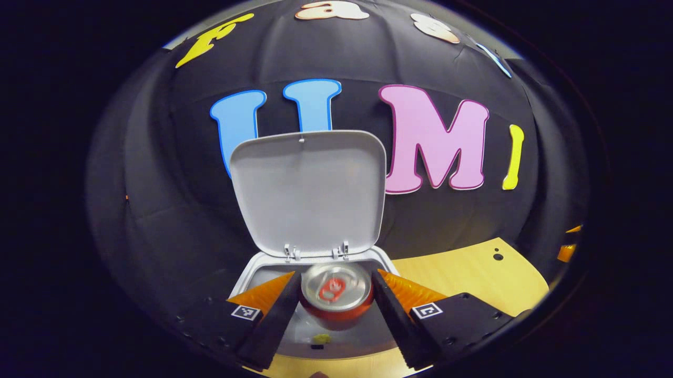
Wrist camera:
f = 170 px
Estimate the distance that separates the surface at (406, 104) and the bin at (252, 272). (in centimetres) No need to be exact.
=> ~48cm
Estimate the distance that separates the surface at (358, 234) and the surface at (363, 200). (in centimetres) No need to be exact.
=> ~6cm
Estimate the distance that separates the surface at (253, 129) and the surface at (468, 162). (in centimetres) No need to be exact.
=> ~58cm
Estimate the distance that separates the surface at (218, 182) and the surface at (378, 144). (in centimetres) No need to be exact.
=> ~43cm
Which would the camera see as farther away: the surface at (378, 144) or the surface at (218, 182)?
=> The surface at (218, 182)
